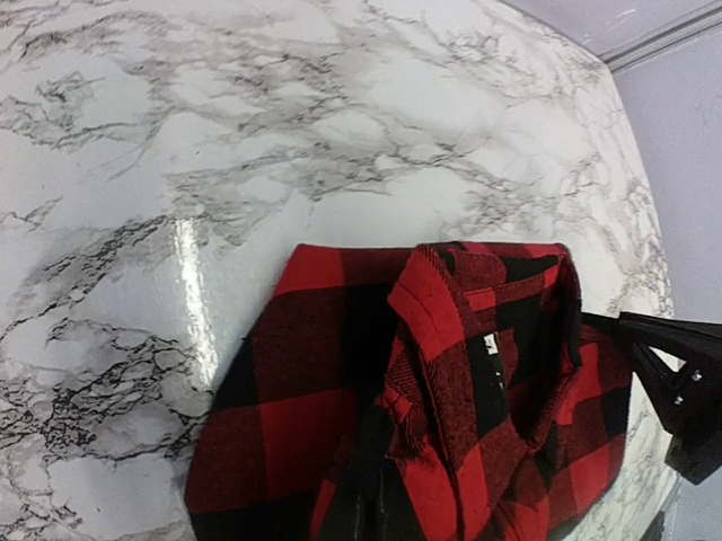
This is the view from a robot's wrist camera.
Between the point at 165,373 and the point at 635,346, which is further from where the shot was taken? point at 635,346
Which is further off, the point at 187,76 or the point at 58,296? point at 187,76
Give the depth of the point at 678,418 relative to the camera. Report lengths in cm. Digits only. 17.0
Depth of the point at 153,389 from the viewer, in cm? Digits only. 13.7
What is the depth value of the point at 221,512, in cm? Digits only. 13.7
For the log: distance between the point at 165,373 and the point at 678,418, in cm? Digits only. 28.2
